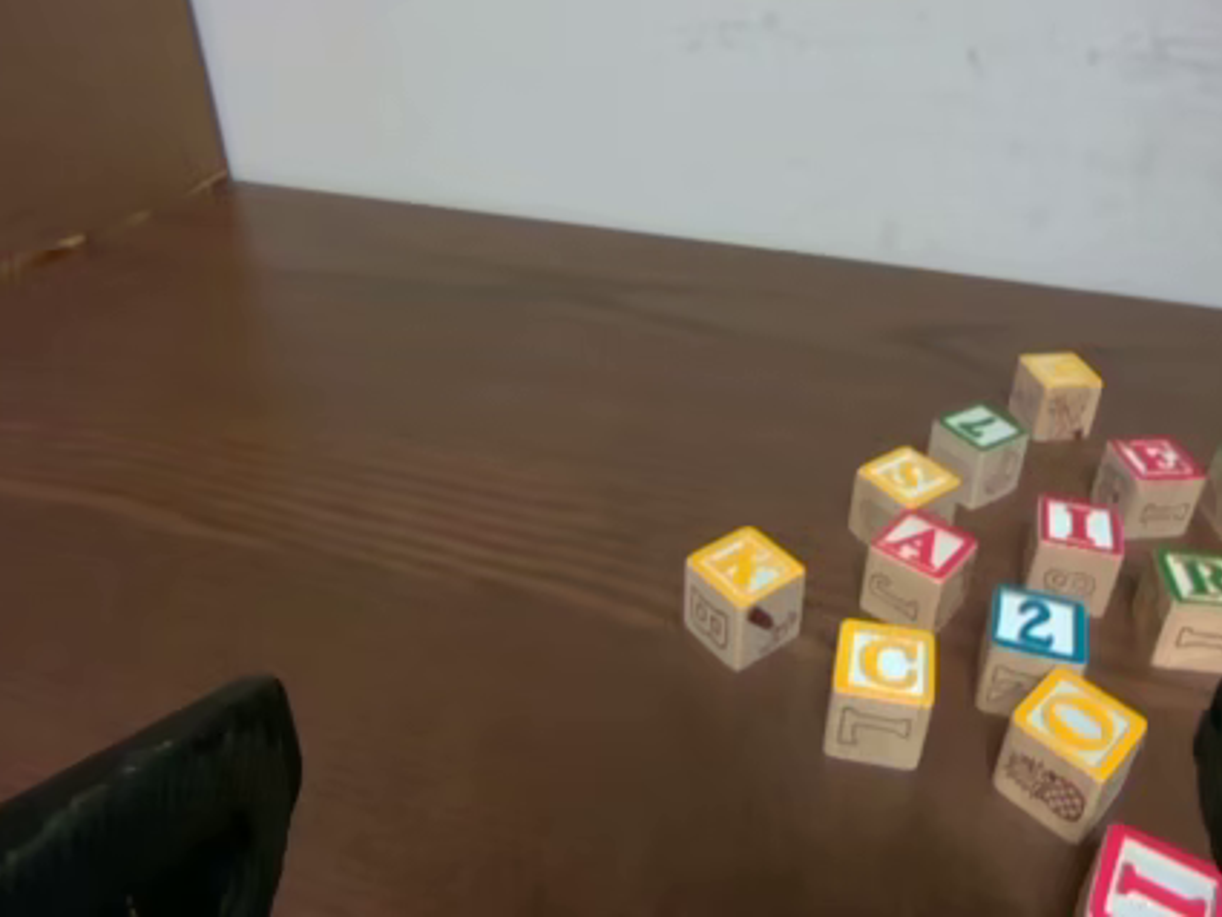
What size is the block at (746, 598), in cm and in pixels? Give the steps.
Real span ≈ 4.2 cm
Edges: (700, 551), (787, 639)
Span in the image = sqrt((787 - 700)^2 + (639 - 551)^2) = 124 px
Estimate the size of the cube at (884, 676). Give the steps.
Real span ≈ 4.0 cm
Edges: (871, 762), (892, 628)
Span in the image = sqrt((892 - 871)^2 + (762 - 628)^2) = 136 px
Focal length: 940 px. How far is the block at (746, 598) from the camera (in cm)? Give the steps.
Depth = focal length * real span / span in the image = 940 * 4.2 / 124 = 31.8 cm
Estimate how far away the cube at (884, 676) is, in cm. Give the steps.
Depth = focal length * real span / span in the image = 940 * 4.0 / 136 = 27.6 cm
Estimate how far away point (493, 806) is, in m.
0.265
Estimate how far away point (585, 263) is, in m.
0.596
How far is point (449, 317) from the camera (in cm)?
52.0
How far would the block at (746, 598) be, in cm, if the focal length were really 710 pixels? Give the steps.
Depth = focal length * real span / span in the image = 710 * 4.2 / 124 = 24.0 cm
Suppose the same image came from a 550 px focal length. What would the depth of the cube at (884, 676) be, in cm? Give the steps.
Depth = focal length * real span / span in the image = 550 * 4.0 / 136 = 16.2 cm
